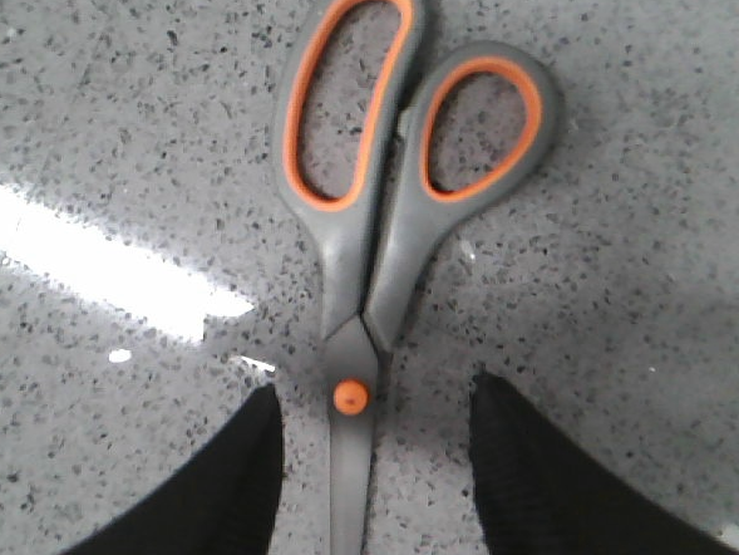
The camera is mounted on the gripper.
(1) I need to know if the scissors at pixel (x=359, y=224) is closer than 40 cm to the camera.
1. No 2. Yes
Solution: 2.
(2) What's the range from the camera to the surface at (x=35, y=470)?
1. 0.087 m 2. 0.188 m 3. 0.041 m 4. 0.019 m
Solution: 2.
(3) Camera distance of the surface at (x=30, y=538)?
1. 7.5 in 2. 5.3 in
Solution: 1.
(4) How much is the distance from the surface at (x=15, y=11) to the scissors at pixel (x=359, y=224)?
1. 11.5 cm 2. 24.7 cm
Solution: 1.
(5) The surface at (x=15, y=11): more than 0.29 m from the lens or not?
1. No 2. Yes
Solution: 1.
